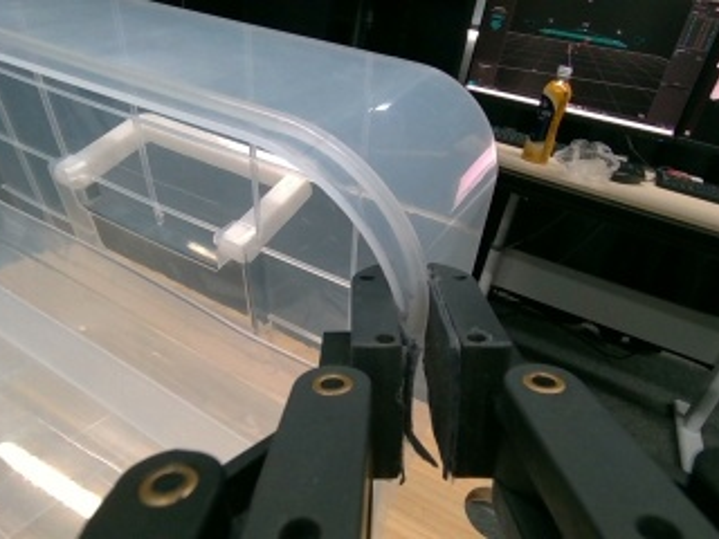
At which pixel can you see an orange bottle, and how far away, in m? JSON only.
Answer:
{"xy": [553, 111], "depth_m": 1.121}

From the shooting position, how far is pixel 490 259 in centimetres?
161.4

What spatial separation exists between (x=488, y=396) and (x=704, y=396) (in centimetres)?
174.0

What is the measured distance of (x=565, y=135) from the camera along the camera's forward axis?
1.358 metres

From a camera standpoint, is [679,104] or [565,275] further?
[565,275]

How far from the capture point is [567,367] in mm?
1710

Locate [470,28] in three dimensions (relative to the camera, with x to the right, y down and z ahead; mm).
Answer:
(322, -699, 1400)

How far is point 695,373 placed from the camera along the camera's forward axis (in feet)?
5.895

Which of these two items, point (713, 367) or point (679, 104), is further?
point (713, 367)

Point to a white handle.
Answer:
(210,147)

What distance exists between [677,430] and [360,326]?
5.860ft

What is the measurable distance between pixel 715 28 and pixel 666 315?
78.5cm

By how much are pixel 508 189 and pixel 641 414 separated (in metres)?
1.031

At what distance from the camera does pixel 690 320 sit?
142.0cm

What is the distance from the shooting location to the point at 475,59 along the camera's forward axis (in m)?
1.388

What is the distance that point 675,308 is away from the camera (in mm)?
1434

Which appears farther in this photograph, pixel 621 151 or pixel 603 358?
pixel 603 358

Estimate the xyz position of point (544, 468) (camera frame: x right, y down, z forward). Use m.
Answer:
(0.022, 0.024, 0.058)

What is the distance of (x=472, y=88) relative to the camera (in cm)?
142.9
